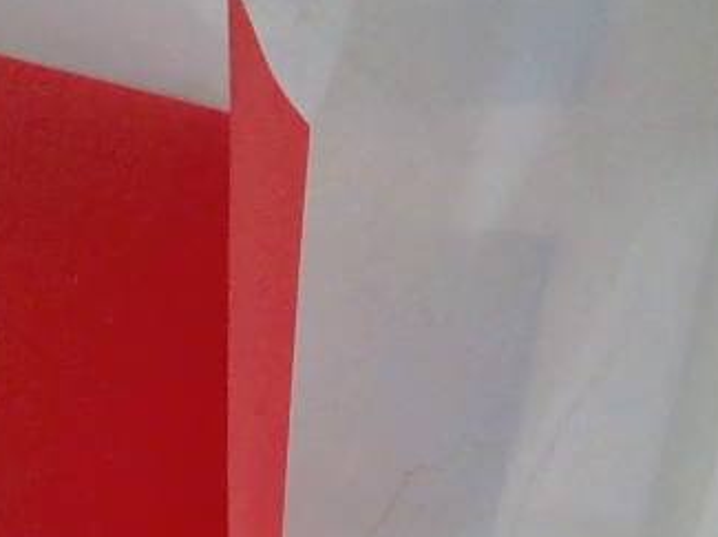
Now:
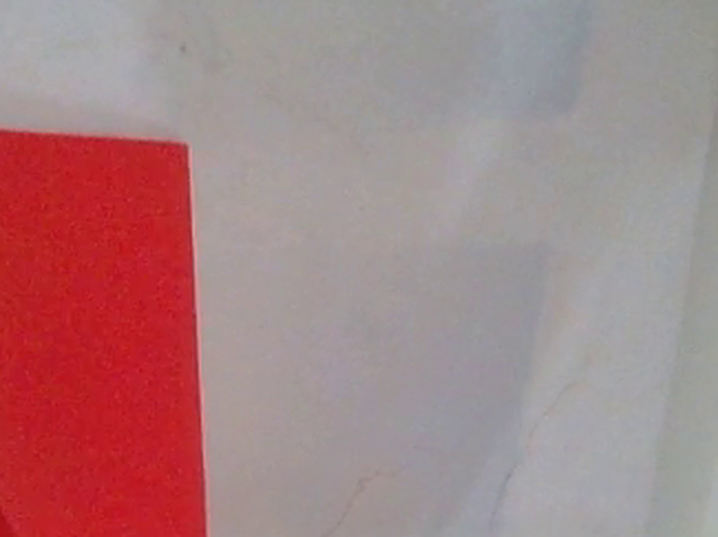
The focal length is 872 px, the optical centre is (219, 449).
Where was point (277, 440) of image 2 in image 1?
[333, 430]
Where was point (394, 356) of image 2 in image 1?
[445, 344]
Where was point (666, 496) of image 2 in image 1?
[663, 494]
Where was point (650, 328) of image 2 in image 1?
[667, 325]
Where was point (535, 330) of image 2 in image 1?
[571, 322]
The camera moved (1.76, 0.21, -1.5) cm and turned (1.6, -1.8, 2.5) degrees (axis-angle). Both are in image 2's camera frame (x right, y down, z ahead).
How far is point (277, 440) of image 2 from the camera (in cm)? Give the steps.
Same point in image 1: (333, 430)
Lens distortion: small
Corrected for the turn = (333, 430) rotated by (-1.6, 1.8, -2.5) degrees = (361, 449)
Disparity in x = 361 − 277 = 84 px
Pixels from centre = 361 − 219 = 142 px
Depth = (focal length × move right − pixels from centre × move ahead) ÷ disparity = (872 × 1.76 − 142 × (-1.5)) ÷ 84 = (1534.72 − (-213)) ÷ 84 = 1747.72 ÷ 84 = 20.8 cm
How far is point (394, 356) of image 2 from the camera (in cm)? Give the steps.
Same point in image 1: (445, 344)
Lens distortion: small
Corrected for the turn = (445, 344) rotated by (-1.6, 1.8, -2.5) degrees = (469, 357)
Disparity in x = 469 − 394 = 75 px
Pixels from centre = 469 − 219 = 250 px
Depth = (focal length × move right − pixels from centre × move ahead) ÷ disparity = (872 × 1.76 − 250 × (-1.5)) ÷ 75 = (1534.72 − (-375)) ÷ 75 = 1909.72 ÷ 75 = 25.5 cm
